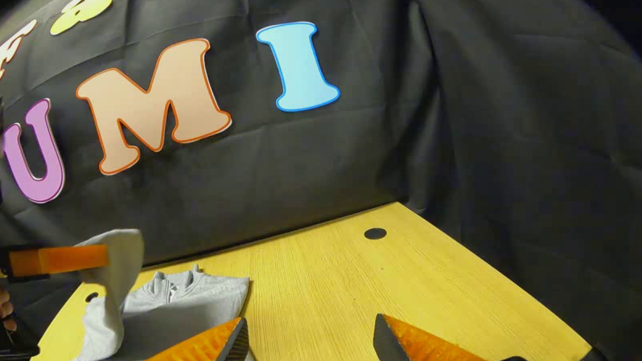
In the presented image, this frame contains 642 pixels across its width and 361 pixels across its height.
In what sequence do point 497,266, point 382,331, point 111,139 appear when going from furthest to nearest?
point 497,266
point 111,139
point 382,331

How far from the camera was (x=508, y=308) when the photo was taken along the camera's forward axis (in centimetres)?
31.3

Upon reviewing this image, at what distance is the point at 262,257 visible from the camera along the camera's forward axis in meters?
0.593

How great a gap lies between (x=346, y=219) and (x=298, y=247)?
0.200 metres

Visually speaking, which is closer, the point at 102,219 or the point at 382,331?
the point at 382,331

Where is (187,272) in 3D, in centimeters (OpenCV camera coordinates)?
(-31.7, 23.9, 52.0)

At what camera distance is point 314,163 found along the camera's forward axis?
0.709m

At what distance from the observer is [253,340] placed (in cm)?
32.3

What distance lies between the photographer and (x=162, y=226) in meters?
0.589

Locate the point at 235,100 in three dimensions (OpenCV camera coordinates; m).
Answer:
(-0.217, -0.244, 0.622)

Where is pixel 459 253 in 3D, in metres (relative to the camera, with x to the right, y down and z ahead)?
(0.319, 0.177, 0.506)

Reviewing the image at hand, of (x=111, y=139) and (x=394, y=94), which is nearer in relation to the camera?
(x=111, y=139)

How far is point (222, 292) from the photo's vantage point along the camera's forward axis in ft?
1.443

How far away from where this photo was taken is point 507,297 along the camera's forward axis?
33.9 cm

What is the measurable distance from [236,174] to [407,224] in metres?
0.483

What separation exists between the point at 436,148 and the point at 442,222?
1.097 ft

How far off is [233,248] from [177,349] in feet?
2.033

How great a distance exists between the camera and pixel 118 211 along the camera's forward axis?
1.754 ft

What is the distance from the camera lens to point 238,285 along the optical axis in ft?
1.504

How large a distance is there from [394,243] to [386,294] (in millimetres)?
206

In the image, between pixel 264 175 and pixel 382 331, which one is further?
pixel 264 175

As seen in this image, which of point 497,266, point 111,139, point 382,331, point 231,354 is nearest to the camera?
point 231,354

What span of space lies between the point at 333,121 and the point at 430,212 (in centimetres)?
53.1
